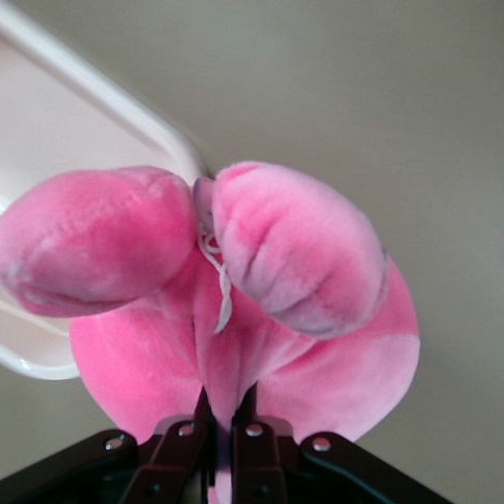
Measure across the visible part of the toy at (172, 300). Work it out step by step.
Real size ~ 14.8 cm
Edge pixels: (20, 302), (411, 299)
Size in pixels = sqrt((411 - 20)**2 + (302 - 299)**2) = 391 px
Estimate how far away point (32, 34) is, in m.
0.39
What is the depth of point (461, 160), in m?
0.41
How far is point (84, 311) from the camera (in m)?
0.14
